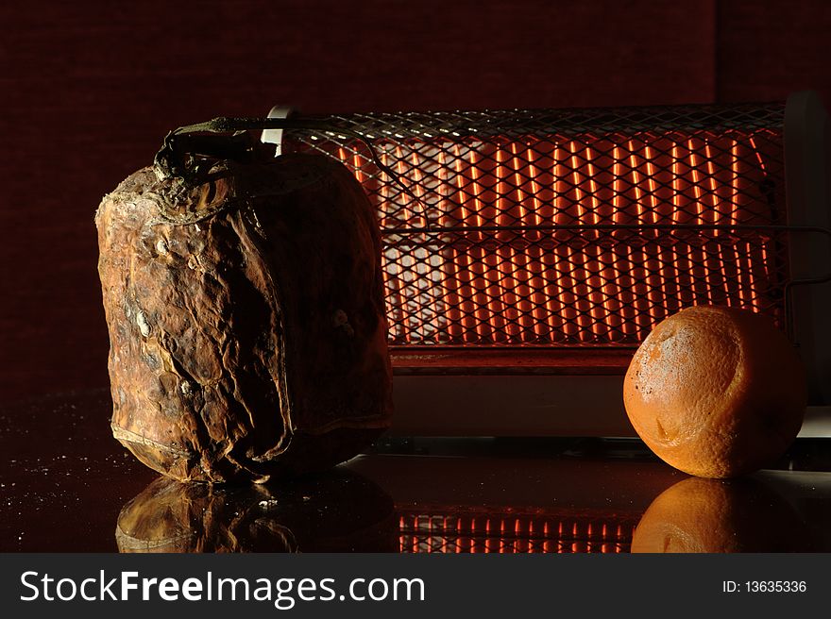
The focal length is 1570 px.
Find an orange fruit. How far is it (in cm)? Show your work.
Position in the image: (716, 391)
Edges: (625, 377), (805, 404)
Size in the image = √((805 - 625)² + (404 - 377)²) = 182 px
Real size ≈ 7.6 cm
Distance = focal length × real size / size in the image = 1570 × 7.6 / 182 = 65.6 cm
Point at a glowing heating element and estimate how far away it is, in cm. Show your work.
Position in the image: (571, 221)
Edges: (296, 149), (783, 213)
Size in the image = √((783 - 296)² + (213 - 149)²) = 491 px
Real size ≈ 23.5 cm
Distance = focal length × real size / size in the image = 1570 × 23.5 / 491 = 75.1 cm
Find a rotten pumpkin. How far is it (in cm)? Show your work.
Position in the image: (243, 312)
Edges: (211, 128), (271, 476)
Size in the image = √((271 - 211)² + (476 - 128)²) = 353 px
Real size ≈ 14.8 cm
Distance = focal length × real size / size in the image = 1570 × 14.8 / 353 = 65.8 cm
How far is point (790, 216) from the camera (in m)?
0.725
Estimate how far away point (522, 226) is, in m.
0.736
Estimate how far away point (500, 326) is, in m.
0.768
